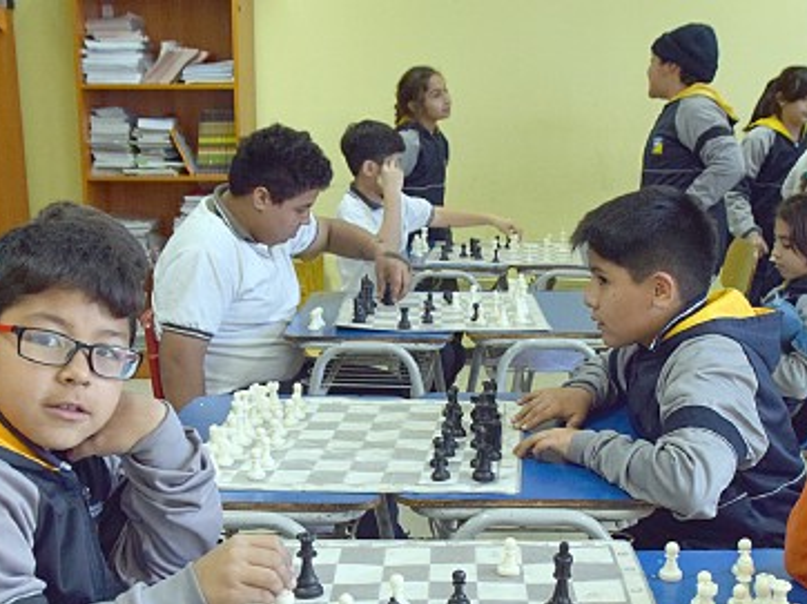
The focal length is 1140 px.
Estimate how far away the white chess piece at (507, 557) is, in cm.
186.6
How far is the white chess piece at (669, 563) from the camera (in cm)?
189.2
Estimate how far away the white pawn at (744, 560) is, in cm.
186.1
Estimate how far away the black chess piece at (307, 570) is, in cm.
175.7
